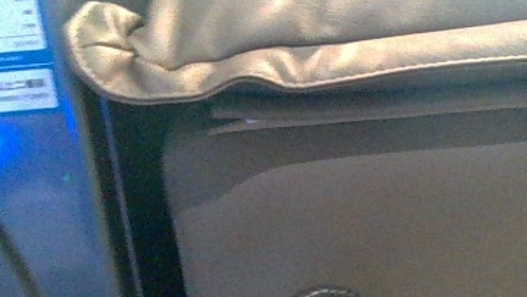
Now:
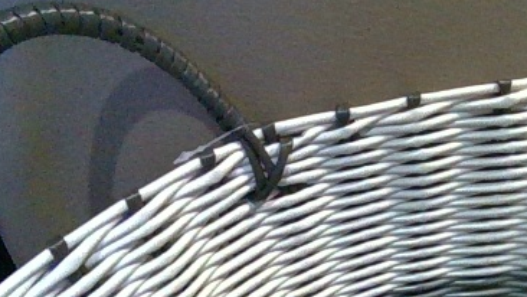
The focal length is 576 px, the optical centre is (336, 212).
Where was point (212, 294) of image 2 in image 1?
out of view
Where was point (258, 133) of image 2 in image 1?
out of view
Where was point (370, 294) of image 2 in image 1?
out of view
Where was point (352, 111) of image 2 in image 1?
out of view
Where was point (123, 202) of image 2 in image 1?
out of view
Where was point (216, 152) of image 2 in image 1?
out of view
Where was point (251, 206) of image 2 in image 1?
out of view
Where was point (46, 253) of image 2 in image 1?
out of view
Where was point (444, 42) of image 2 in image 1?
out of view
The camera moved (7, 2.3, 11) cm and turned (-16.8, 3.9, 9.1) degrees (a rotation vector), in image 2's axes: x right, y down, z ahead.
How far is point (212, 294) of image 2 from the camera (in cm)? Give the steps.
Same point in image 1: out of view, so can't triangulate
Depth ~ 26.6 cm
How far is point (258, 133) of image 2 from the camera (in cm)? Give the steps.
Same point in image 1: out of view, so can't triangulate
Depth ~ 25.5 cm
